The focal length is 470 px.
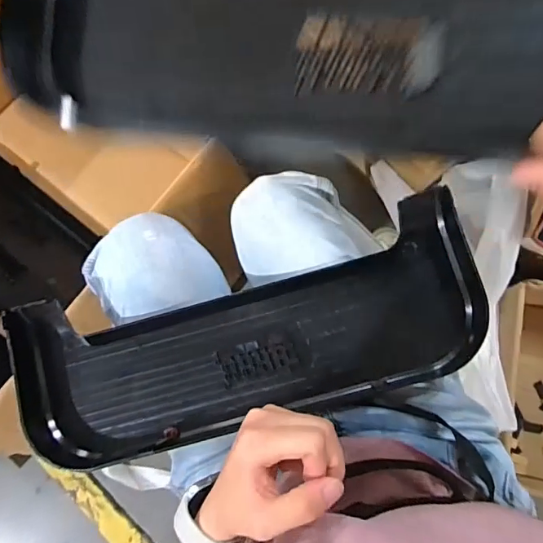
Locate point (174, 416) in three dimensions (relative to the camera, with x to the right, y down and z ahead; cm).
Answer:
(-10.4, 15.6, 51.3)

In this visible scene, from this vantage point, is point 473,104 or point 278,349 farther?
point 278,349

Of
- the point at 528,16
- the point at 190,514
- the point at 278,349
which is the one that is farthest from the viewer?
the point at 278,349

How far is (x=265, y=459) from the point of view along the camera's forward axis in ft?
0.99

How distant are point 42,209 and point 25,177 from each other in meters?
0.08

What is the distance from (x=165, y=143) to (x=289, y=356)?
616 millimetres

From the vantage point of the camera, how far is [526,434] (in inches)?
33.17

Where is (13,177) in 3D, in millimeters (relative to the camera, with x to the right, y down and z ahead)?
(-510, -186, 938)

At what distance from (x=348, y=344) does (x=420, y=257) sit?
0.405 feet

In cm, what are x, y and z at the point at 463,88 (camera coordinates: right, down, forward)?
(11.7, -11.1, 28.6)

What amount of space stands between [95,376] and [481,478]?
0.40 m

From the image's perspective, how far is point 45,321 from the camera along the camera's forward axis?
0.54 m

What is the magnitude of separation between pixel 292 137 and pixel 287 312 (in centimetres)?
38.1

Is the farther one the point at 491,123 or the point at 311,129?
the point at 311,129

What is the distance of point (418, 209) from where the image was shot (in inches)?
20.38

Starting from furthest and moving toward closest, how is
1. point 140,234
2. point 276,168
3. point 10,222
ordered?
1. point 10,222
2. point 276,168
3. point 140,234

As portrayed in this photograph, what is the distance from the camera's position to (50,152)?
0.97m

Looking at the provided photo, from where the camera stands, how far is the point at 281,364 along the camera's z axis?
51.1cm

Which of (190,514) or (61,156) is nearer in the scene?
(190,514)

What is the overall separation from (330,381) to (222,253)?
0.30 meters

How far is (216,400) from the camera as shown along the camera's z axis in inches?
20.24

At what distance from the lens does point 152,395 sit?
516mm

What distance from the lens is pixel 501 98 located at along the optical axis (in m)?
0.28
